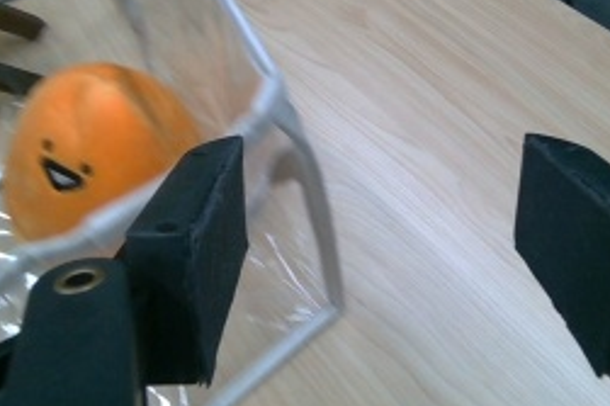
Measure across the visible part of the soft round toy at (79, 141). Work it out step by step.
Real span: about 10.1 cm
Edge pixels: (4, 187), (168, 88)
Apparent span = sqrt((168 - 4)^2 + (187 - 88)^2) = 192 px
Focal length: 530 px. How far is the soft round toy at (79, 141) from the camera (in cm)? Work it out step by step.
Depth = focal length * real span / apparent span = 530 * 10.1 / 192 = 27.9 cm
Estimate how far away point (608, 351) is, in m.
0.07
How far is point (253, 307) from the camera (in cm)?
34.7
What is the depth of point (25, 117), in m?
0.28
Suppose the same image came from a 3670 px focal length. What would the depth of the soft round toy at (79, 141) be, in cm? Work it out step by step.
Depth = focal length * real span / apparent span = 3670 * 10.1 / 192 = 193.1 cm
